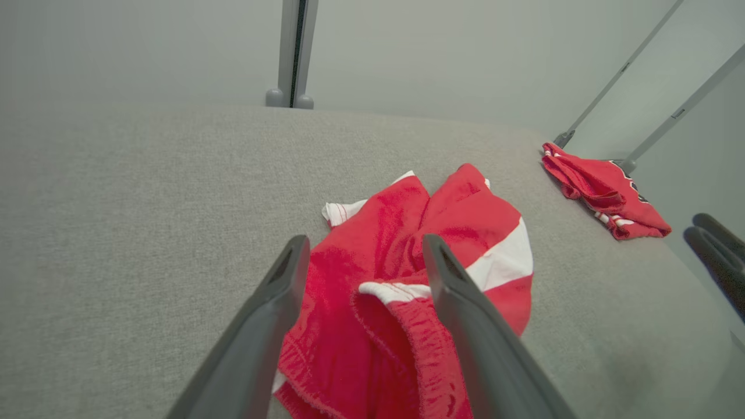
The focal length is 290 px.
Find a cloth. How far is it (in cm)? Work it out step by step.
Pixel: (596, 181)
Edges: (549, 143), (662, 237)
Apparent size = √((662 - 549)² + (237 - 143)²) = 147 px
True size ≈ 23.0 cm
Distance = focal length · true size / apparent size = 290 · 23.0 / 147 = 45.4 cm
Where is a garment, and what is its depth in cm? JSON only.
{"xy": [371, 367], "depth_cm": 16.9}
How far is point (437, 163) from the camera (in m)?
0.376
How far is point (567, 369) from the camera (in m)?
0.235
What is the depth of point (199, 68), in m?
0.574
